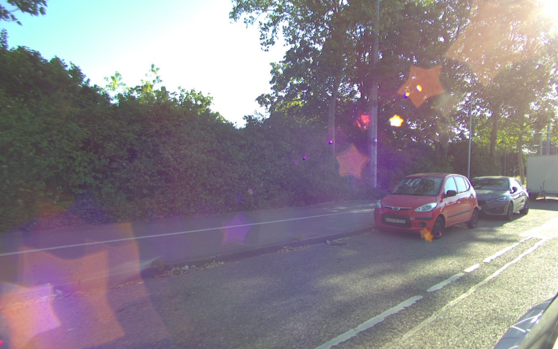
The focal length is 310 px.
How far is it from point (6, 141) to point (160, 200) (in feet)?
11.3

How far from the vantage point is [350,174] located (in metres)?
13.9

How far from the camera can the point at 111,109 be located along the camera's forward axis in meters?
8.72

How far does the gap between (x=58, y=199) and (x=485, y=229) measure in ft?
35.5

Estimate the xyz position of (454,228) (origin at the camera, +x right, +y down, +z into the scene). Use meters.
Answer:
(4.74, 1.41, 8.47)

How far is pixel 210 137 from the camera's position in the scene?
34.6 ft

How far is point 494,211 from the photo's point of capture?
405 inches

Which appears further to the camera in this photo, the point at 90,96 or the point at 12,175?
the point at 90,96

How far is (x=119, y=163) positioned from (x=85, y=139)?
1237 millimetres

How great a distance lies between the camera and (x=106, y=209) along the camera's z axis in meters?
7.42

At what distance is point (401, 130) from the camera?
1869cm

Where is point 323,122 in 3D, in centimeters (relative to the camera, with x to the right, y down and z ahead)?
(238, -265, 1654)

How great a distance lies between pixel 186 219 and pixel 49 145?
3459mm

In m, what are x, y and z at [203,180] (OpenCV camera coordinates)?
(-2.35, 0.19, 9.60)

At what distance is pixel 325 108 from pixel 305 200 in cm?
667

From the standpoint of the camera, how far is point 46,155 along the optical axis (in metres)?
6.78

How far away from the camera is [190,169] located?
8714 millimetres

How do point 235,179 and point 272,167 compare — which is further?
point 272,167

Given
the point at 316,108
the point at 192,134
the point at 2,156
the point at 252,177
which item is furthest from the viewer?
the point at 316,108

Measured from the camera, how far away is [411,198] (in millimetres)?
7619

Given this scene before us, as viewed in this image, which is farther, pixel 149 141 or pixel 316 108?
pixel 316 108

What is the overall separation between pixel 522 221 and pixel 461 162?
20.6 metres

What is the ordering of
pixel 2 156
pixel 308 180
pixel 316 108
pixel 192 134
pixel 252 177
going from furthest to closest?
pixel 316 108
pixel 308 180
pixel 252 177
pixel 192 134
pixel 2 156
